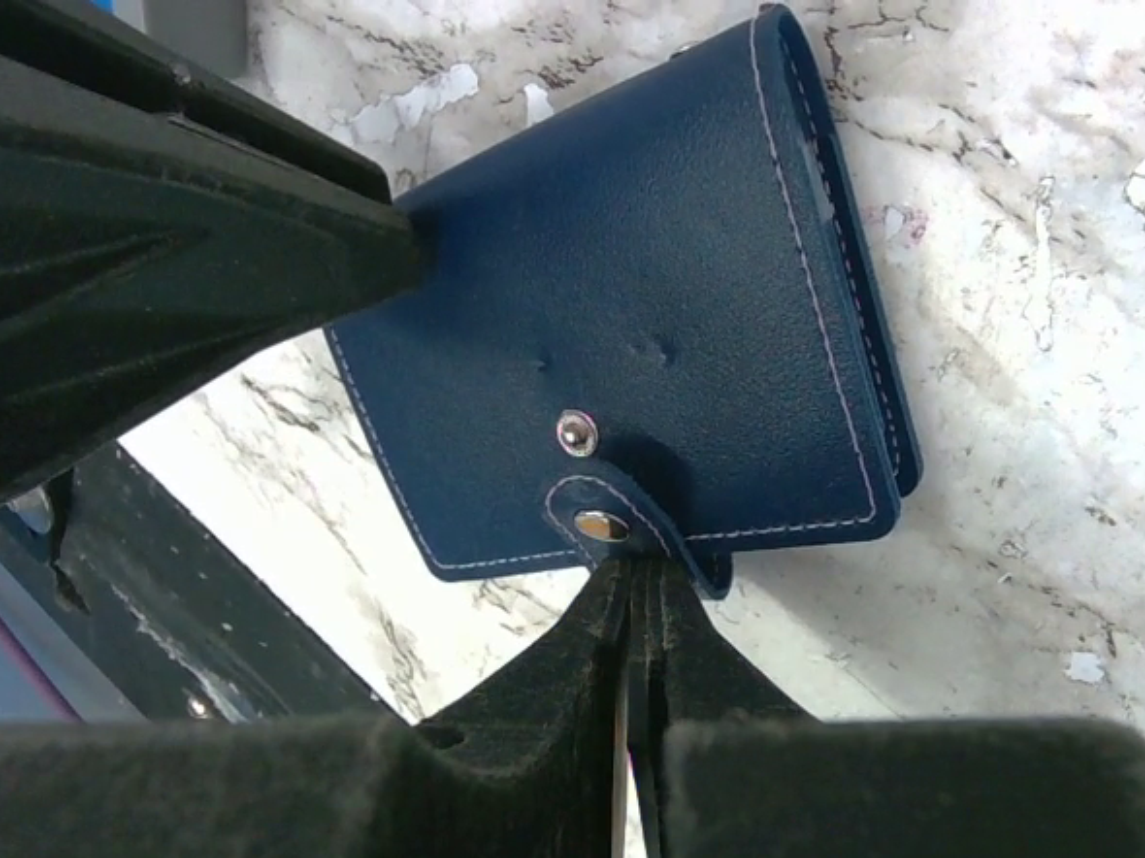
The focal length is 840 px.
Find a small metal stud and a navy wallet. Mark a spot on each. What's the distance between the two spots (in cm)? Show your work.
Small metal stud: at (577, 428), depth ~ 14.4 cm
Navy wallet: at (627, 396), depth ~ 13.8 cm
Gap across the image ~ 1.0 cm
Depth gap = 14.4 - 13.8 = 0.6 cm
Distance = sqrt(gap across the image**2 + depth gap**2) = sqrt(1.0**2 + 0.6**2) = 1.2 cm
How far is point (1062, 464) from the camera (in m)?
0.13
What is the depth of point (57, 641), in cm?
35.8
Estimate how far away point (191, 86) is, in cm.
11.3
